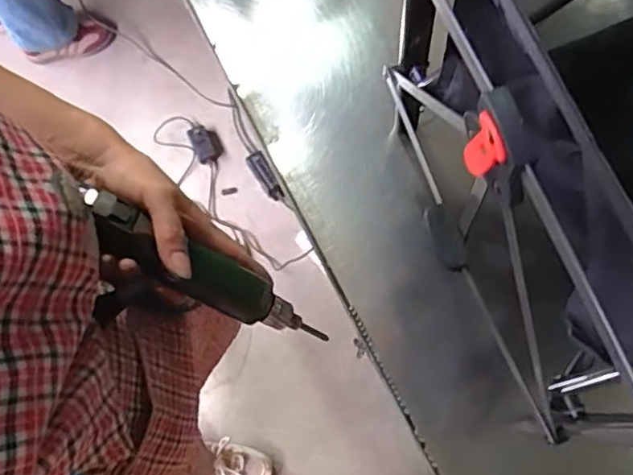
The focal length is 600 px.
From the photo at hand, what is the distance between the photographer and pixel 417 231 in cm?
74.6

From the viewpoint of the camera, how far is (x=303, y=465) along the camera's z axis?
1.301m

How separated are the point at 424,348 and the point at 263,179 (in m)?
0.842

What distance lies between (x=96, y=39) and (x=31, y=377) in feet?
4.923

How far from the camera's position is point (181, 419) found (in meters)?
0.479

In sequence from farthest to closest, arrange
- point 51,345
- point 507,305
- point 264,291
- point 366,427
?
point 366,427 → point 507,305 → point 264,291 → point 51,345

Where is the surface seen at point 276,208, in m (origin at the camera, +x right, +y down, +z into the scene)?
(-0.102, -0.071, 1.481)

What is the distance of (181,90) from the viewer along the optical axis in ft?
5.172

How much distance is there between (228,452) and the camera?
1.254m

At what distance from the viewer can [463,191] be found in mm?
795

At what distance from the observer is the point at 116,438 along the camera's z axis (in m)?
0.319

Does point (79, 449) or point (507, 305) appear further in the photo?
point (507, 305)

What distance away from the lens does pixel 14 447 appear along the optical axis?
238 millimetres

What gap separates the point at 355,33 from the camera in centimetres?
79.4

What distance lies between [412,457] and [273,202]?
0.665 meters

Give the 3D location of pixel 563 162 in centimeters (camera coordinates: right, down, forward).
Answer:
(20.1, -6.1, 49.4)

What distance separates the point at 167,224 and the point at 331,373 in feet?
3.258

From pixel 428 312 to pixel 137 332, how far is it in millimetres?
395

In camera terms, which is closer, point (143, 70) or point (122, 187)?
point (122, 187)

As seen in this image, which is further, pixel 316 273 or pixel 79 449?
pixel 316 273

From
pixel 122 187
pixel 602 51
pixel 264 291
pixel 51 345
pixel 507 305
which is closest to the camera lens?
pixel 51 345

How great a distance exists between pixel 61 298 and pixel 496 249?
539mm

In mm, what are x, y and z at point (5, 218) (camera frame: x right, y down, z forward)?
(-132, -8, 248)
